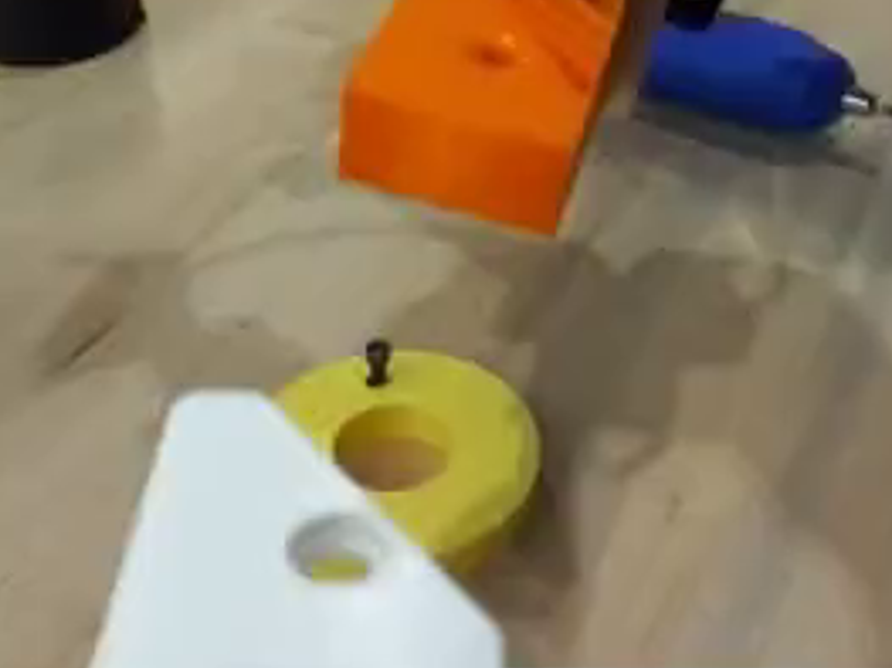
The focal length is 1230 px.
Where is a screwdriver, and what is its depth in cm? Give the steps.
Location: (761, 69)
Edge pixels: (750, 126), (779, 25)
Apparent span = sqrt((779 - 750)**2 + (126 - 25)**2) = 105 px
Physical span ~ 4.5 cm
Distance = focal length * physical span / apparent span = 1230 * 4.5 / 105 = 52.7 cm
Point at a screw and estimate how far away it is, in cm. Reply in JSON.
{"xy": [374, 361], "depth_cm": 39.5}
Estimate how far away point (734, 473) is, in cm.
38.9
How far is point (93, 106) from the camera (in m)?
0.576
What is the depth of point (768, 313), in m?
0.451
